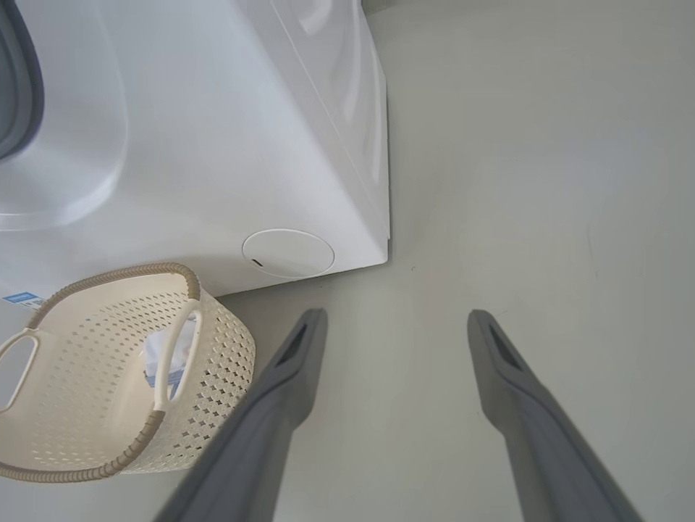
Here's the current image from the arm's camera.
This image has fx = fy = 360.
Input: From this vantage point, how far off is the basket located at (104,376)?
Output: 55.5 centimeters
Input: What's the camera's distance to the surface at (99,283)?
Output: 48.1 centimeters
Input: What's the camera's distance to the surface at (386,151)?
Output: 56.0 centimeters
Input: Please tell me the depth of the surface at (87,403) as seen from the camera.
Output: 52.9 centimeters
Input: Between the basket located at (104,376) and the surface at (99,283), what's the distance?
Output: 16.7 centimeters
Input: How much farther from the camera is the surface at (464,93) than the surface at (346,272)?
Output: 8.7 centimeters
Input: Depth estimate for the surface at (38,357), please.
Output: 49.1 centimeters
